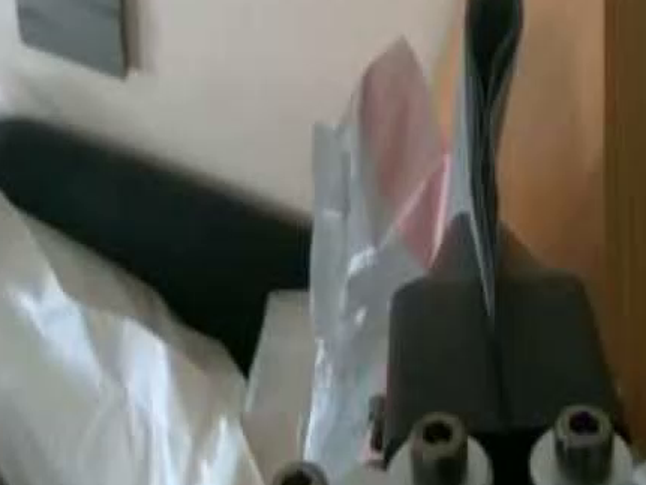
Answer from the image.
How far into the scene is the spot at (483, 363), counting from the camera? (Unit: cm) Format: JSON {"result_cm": 11.1}
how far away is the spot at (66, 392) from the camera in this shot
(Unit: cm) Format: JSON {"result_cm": 65.2}
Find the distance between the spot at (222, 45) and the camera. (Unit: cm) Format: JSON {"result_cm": 58.4}
